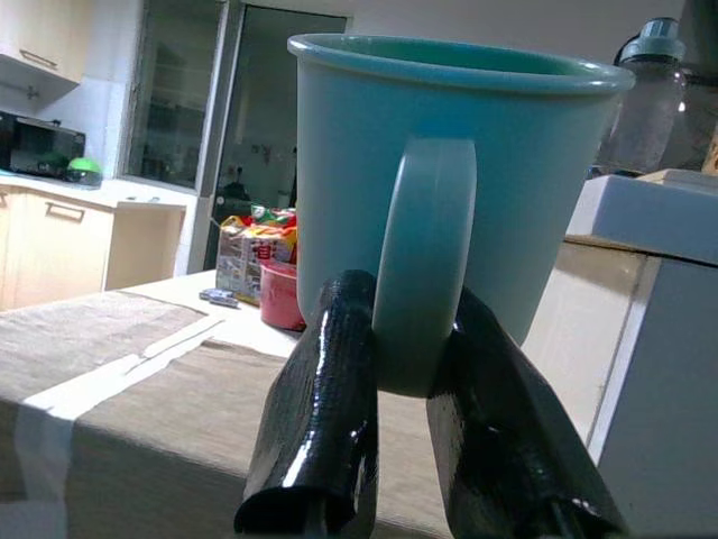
Next: the point at 126,506 or the point at 445,322, which is closer to the camera? -> the point at 445,322
Where along the depth axis is the point at 582,127, counting from the camera? -> 0.094 m
Which is closer to the camera if you compare the point at 238,221 and the point at 471,175? -> the point at 471,175
How far away does the point at 496,155 sit from the point where this was shot? -> 0.087 m
If I'm looking through this camera, how far away is the point at 439,99? -> 0.082 m
What's the 3D distance the point at 126,506 to the point at 582,127? -> 0.378 m
